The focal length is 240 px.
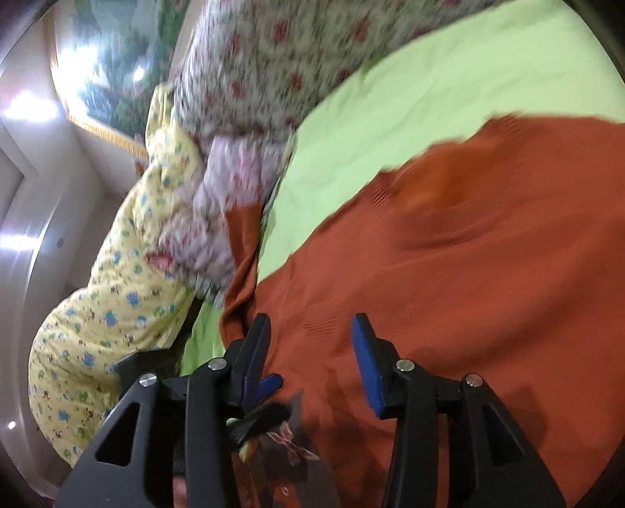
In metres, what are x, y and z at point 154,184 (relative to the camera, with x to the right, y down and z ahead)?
(-0.425, -0.211, 0.539)

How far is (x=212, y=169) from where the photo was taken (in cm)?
51.2

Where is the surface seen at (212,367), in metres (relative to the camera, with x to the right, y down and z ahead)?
(-0.035, 0.038, 0.075)

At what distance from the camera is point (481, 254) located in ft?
0.406

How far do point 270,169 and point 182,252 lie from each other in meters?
0.279

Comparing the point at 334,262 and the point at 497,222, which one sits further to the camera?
the point at 334,262

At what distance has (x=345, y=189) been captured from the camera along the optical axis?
316 mm

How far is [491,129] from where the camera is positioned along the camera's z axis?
139 mm

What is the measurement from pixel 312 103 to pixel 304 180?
179mm

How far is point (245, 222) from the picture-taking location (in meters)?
0.486

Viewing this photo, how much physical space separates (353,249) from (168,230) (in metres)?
0.470

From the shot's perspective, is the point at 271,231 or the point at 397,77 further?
the point at 271,231

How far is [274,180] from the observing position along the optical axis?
1.665 ft

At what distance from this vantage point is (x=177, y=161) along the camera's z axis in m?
0.537

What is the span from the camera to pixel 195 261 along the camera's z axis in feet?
1.695

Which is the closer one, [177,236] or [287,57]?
[287,57]

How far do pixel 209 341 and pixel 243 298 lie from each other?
0.668 feet
